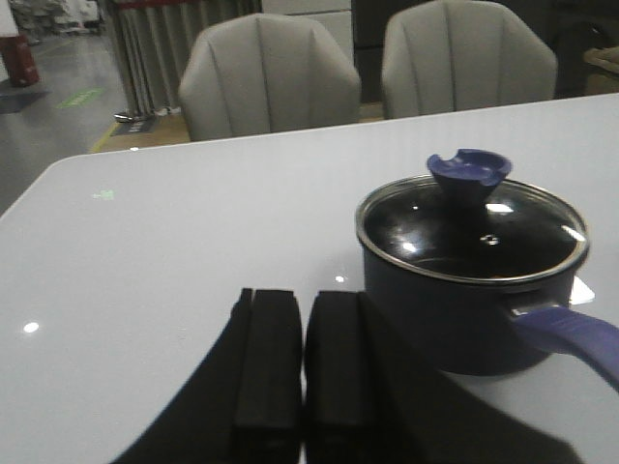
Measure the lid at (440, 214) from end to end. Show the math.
Physical size ≈ 17.2 cm
Edge pixels: (357, 210), (583, 221)
Size in pixels = √((583 − 357)² + (221 − 210)²) = 226 px
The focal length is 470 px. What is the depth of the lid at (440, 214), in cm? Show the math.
Depth = focal length × physical size / size in pixels = 470 × 17.2 / 226 = 35.8 cm
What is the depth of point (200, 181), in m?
0.719
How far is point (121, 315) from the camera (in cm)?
44.5
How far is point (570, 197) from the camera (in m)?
0.586
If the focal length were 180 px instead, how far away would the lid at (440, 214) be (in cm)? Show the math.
Depth = focal length × physical size / size in pixels = 180 × 17.2 / 226 = 13.7 cm
